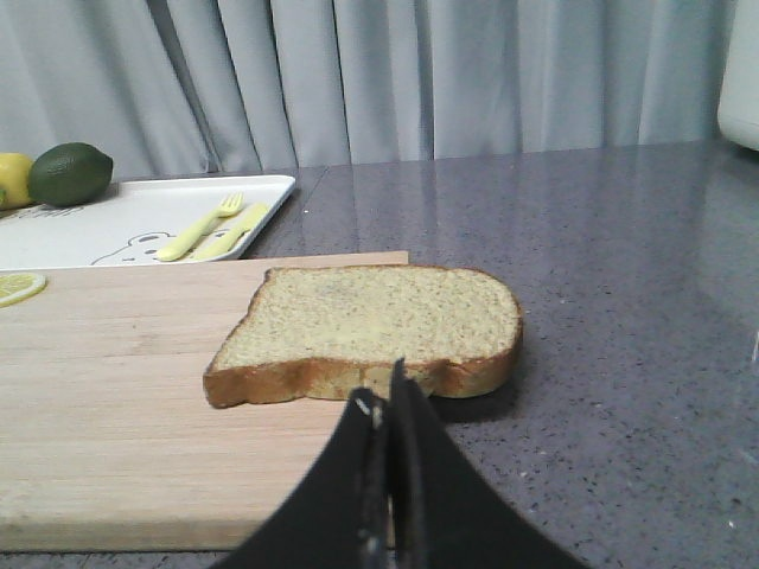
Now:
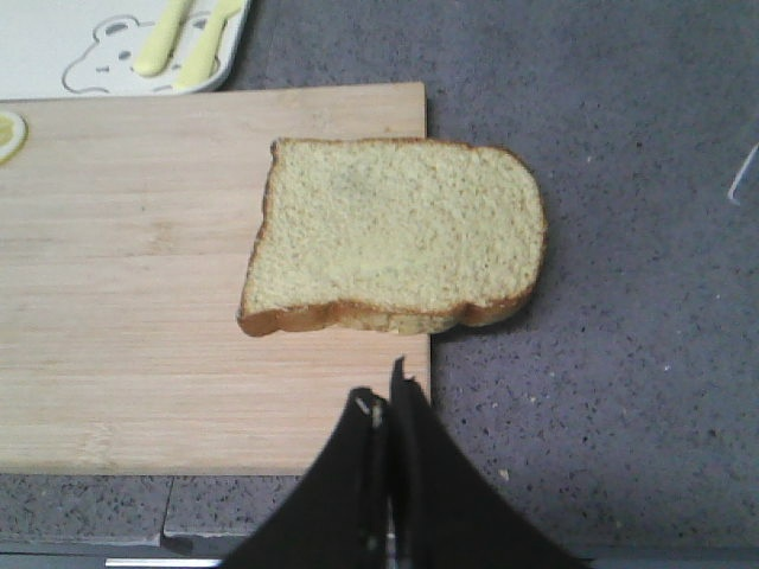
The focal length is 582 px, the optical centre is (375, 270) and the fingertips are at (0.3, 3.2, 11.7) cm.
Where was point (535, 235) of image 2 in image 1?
[510, 319]
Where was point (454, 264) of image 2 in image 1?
[430, 335]
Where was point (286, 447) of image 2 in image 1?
[233, 498]
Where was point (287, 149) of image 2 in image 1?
[280, 274]
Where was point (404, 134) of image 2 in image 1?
[387, 263]
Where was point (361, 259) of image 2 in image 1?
[337, 332]
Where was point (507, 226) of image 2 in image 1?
[482, 313]
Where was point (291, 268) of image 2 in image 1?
[267, 340]
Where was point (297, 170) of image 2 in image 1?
[286, 284]
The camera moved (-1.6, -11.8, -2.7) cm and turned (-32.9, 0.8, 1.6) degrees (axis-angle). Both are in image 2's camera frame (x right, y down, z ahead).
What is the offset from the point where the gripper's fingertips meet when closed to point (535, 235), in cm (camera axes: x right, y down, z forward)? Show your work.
Match in image 1: (510, 319)
Lens distortion: small
With the camera's turn undone = (510, 319) rotated by (32.9, -0.8, -1.6) degrees = (515, -45)
Disparity in y = -45 - 235 = -280 px
Pixels from centre = -45 - 270 = -315 px
Depth = (focal length * move down - pixels from centre * move ahead) / disparity = (582 * (-11.8) - (-315) * (-2.7)) / (-280) = (-6867.6 - 850.5) / (-280) = -7718.1 / (-280) = 27.6 cm
Right of the camera = (x - centre x) * depth / focal length = (535 - 375) * 27.6 / 582 = 7.6 cm
Down from the camera = (y - centre y) * depth / focal length = (235 - 270) * 27.6 / 582 = -1.7 cm
Offset = (right, down, depth) - fingertips = (7.6, -1.7, 27.6) - (0.3, 3.2, 11.7) = (7.3, -4.9, 15.9) cm
Would the fingertips close on that exact spot? no
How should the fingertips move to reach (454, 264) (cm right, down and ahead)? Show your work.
Match in image 1: (430, 335)
Lens distortion: small
With the camera's turn undone = (430, 335) rotated by (32.9, -0.8, -1.6) degrees = (424, -22)
Disparity in y = -22 - 264 = -286 px
Pixels from centre = -22 - 270 = -292 px
Depth = (focal length * move down - pixels from centre * move ahead) / disparity = (582 * (-11.8) - (-292) * (-2.7)) / (-286) = (-6867.6 - 788.4) / (-286) = -7656 / (-286) = 26.8 cm
Right of the camera = (x - centre x) * depth / focal length = (454 - 375) * 26.8 / 582 = 3.6 cm
Down from the camera = (y - centre y) * depth / focal length = (264 - 270) * 26.8 / 582 = -0.3 cm
Offset = (right, down, depth) - fingertips = (3.6, -0.3, 26.8) - (0.3, 3.2, 11.7) = (3.3, -3.5, 15.1) cm
Would the fingertips close on that exact spot? no
